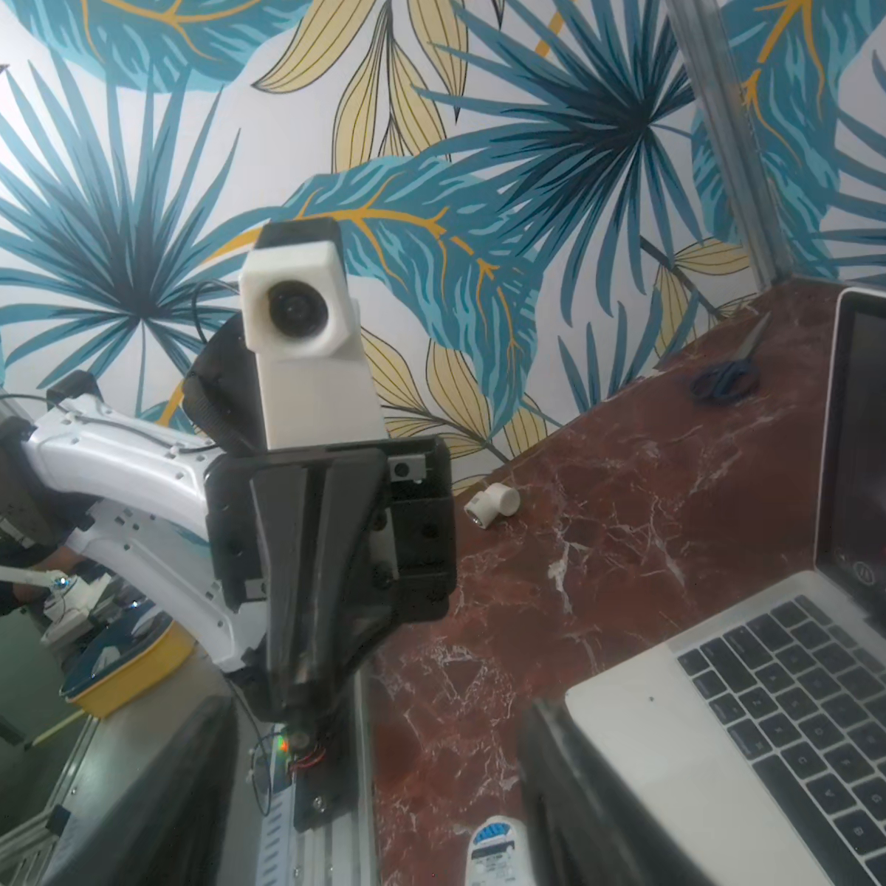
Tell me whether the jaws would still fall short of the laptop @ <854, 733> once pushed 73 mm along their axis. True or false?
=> True.
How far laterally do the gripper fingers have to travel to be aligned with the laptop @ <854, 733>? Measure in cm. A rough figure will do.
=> Should be 29 cm right.
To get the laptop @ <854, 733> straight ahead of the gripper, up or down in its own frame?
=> You'd move down.
